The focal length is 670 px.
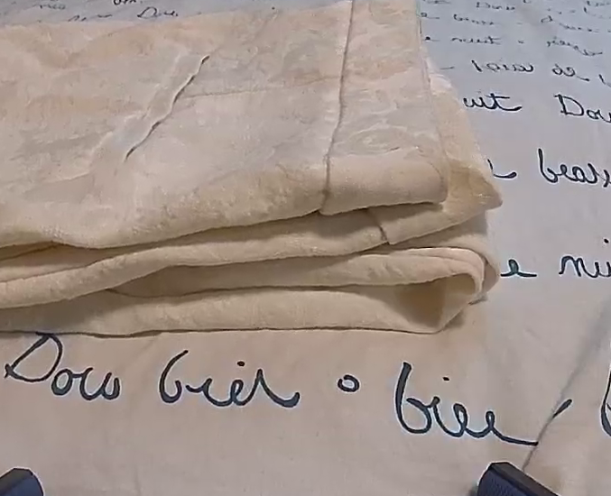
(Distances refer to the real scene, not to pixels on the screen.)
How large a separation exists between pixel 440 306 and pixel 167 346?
0.08 metres

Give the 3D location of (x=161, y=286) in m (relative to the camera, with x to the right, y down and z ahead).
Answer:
(-0.040, 0.010, 0.186)

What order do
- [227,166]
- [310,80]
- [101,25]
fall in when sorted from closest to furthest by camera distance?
1. [227,166]
2. [310,80]
3. [101,25]

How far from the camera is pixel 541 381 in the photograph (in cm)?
17.0

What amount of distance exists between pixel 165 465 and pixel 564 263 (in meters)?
0.14

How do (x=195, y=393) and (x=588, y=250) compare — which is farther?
(x=588, y=250)

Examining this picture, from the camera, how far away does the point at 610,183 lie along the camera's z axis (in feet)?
0.85

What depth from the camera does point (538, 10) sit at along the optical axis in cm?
52.6

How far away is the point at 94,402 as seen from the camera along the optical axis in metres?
0.16

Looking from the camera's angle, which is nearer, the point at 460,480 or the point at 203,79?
the point at 460,480

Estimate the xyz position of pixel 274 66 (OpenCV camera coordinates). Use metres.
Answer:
(-0.012, -0.078, 0.282)

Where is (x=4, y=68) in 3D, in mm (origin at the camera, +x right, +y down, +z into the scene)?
(-150, -95, 311)

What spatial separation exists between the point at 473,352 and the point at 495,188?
0.151 ft

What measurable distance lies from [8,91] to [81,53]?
4.6cm

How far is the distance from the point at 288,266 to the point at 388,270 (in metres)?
0.03

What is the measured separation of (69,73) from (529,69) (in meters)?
0.25

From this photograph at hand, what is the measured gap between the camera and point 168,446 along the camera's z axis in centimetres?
15.4

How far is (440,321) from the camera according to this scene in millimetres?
187

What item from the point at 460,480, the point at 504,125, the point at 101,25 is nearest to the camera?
the point at 460,480

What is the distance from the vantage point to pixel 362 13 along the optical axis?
307mm

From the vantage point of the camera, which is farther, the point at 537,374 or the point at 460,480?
the point at 537,374

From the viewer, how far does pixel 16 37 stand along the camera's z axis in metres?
0.34

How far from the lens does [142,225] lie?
0.18 meters
